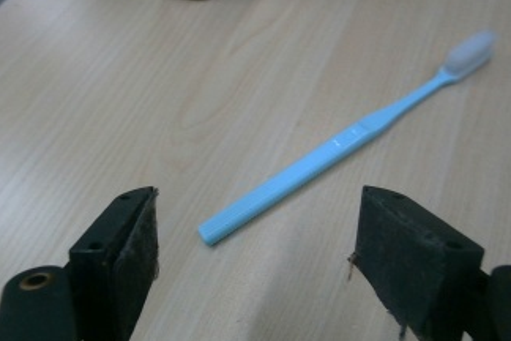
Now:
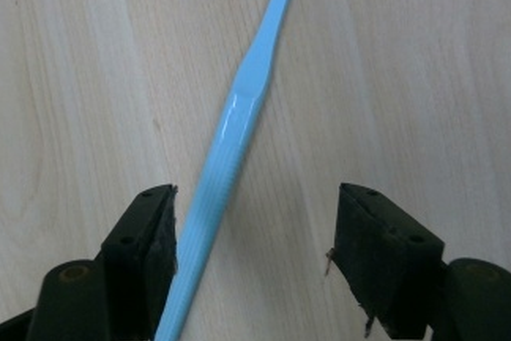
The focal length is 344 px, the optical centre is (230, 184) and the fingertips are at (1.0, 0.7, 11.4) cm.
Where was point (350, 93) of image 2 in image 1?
[435, 164]
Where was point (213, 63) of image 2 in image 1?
[354, 109]
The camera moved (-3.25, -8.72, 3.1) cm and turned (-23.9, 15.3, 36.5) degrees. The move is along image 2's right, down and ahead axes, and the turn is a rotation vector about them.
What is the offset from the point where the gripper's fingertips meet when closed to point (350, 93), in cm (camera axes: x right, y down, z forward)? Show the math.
Same point in image 1: (435, 164)
Lens distortion: small
Without the rotation = (435, 164) rotated by (23.9, -15.3, -36.5) degrees = (255, -79)
Parallax in y = -79 - 93 = -172 px
Pixels from centre = -79 - 184 = -263 px
Depth = (focal length * move down - pixels from centre * move ahead) / parallax = (344 * (-8.72) - (-263) * 3.1) / (-172) = (-2999.68 - (-815.3)) / (-172) = -2184.38 / (-172) = 12.7 cm
Right of the camera = (x - centre x) * depth / focal length = (350 - 230) * 12.7 / 344 = 4.4 cm
Down from the camera = (y - centre y) * depth / focal length = (93 - 184) * 12.7 / 344 = -3.4 cm
Offset = (right, down, depth) - fingertips = (4.4, -3.4, 12.7) - (1.0, 0.7, 11.4) = (3.4, -4.1, 1.3) cm
Between the fingers? no
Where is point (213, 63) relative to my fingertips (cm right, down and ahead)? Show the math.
Same point in image 1: (354, 109)
Lens distortion: small
Without the rotation = (354, 109) rotated by (23.9, -15.3, -36.5) degrees = (147, -97)
Parallax in y = -97 - 63 = -160 px
Pixels from centre = -97 - 184 = -281 px
Depth = (focal length * move down - pixels from centre * move ahead) / parallax = (344 * (-8.72) - (-281) * 3.1) / (-160) = (-2999.68 - (-871.1)) / (-160) = -2128.58 / (-160) = 13.3 cm
Right of the camera = (x - centre x) * depth / focal length = (213 - 230) * 13.3 / 344 = -0.7 cm
Down from the camera = (y - centre y) * depth / focal length = (63 - 184) * 13.3 / 344 = -4.7 cm
Offset = (right, down, depth) - fingertips = (-0.7, -4.7, 13.3) - (1.0, 0.7, 11.4) = (-1.7, -5.4, 1.9) cm
Between the fingers? no
